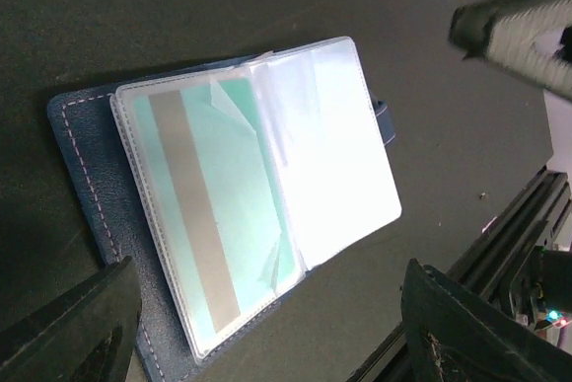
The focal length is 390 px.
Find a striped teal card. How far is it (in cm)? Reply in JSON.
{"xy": [219, 196], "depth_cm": 14.0}
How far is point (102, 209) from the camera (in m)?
0.120
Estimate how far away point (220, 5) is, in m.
0.163
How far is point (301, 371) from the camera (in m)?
0.174
